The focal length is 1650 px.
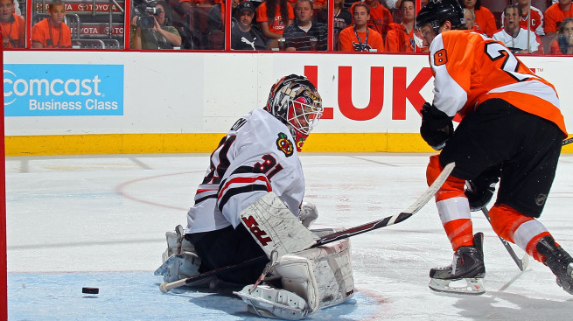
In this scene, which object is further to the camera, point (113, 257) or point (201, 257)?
point (113, 257)

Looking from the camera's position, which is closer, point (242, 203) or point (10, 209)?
point (242, 203)

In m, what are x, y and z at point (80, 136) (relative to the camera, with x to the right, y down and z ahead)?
(-1.96, -0.22, 15.63)

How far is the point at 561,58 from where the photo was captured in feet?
57.5

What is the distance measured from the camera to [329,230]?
5928 millimetres

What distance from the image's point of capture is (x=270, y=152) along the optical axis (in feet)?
16.8

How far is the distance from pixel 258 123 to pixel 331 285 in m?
0.56

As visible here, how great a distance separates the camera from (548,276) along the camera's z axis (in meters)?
6.43

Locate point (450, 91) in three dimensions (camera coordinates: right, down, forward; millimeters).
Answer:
(554, -233, 5560)

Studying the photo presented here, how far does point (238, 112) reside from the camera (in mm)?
16511

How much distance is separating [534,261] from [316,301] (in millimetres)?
2267

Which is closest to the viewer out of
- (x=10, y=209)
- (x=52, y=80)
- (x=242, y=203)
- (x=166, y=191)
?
(x=242, y=203)

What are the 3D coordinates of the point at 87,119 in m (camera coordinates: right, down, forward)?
(-1.88, -0.39, 15.63)

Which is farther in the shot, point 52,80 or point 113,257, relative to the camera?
point 52,80

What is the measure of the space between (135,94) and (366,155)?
243 centimetres

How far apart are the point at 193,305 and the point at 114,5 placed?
36.4 ft

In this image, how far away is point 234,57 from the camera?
16.6 m

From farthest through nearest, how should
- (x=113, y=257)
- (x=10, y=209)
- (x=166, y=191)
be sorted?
(x=166, y=191), (x=10, y=209), (x=113, y=257)

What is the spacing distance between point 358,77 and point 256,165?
12060mm

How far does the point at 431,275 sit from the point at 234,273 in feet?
2.23

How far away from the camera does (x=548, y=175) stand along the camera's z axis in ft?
18.6

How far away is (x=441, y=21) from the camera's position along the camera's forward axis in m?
6.11

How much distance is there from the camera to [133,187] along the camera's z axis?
11488 mm
